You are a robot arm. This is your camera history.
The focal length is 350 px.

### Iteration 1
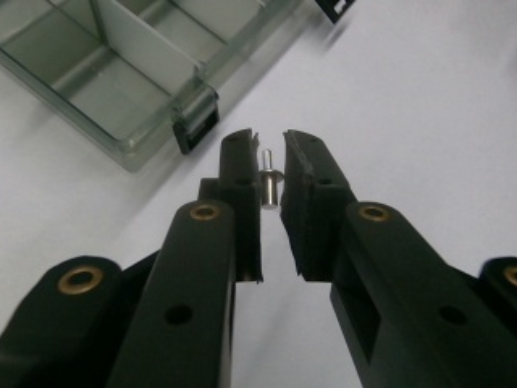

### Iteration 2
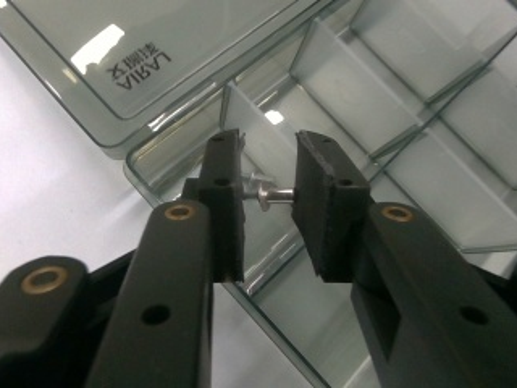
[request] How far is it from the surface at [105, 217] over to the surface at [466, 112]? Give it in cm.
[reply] 18.3
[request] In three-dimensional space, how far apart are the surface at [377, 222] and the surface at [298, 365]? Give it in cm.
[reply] 9.7
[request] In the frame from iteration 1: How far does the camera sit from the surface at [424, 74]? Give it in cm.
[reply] 23.2
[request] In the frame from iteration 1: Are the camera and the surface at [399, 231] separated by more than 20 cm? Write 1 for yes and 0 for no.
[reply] 0
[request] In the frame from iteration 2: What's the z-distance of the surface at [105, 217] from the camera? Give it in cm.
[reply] 15.3
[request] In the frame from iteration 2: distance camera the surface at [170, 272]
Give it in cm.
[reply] 6.2
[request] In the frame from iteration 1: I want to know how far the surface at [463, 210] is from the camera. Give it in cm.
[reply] 20.9
